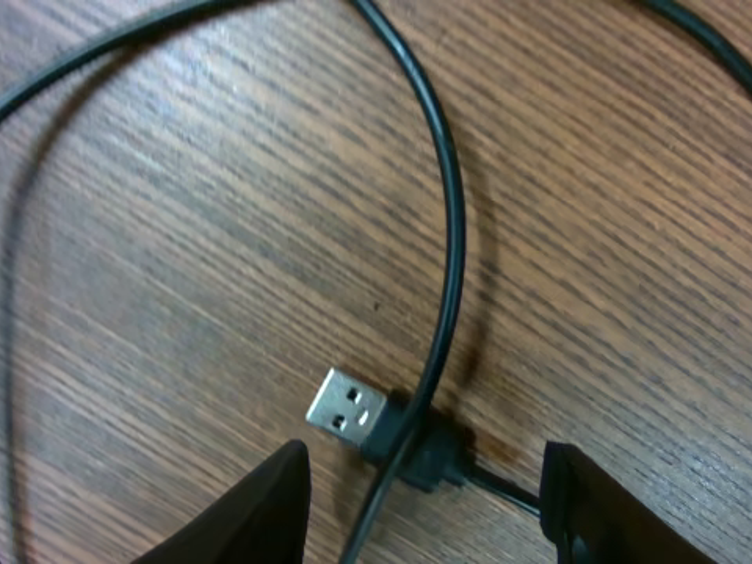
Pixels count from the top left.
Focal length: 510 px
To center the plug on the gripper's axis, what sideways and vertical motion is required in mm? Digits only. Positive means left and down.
+15, -1
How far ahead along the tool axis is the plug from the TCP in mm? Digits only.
14
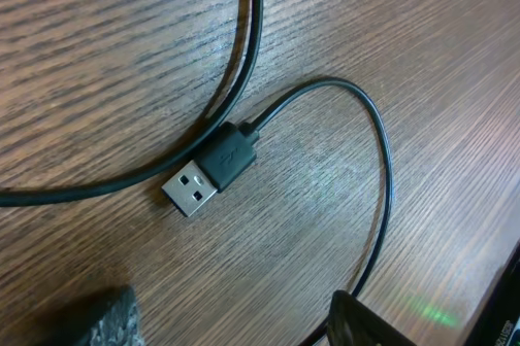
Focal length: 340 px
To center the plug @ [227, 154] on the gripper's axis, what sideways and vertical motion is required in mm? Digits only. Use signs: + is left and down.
+2, -36
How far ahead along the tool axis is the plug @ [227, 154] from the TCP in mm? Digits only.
25
